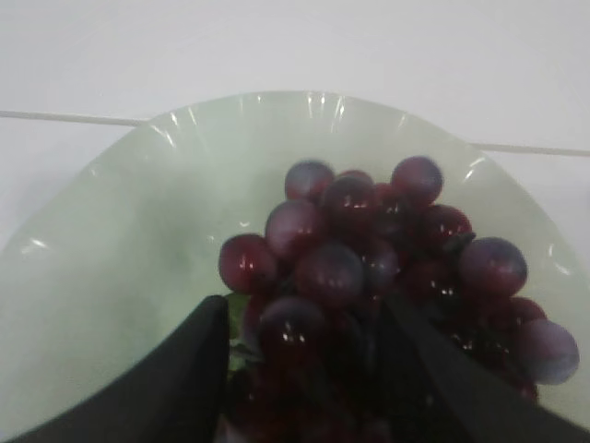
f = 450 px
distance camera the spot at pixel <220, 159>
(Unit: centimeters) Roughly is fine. 20cm
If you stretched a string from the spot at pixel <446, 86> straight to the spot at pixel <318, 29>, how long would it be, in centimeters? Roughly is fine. 9cm
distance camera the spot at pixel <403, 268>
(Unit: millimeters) 136mm
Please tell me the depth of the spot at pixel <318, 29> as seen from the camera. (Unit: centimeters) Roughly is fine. 31cm
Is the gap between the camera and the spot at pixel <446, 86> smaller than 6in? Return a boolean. false
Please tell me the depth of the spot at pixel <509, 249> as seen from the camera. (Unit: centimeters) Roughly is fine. 13cm
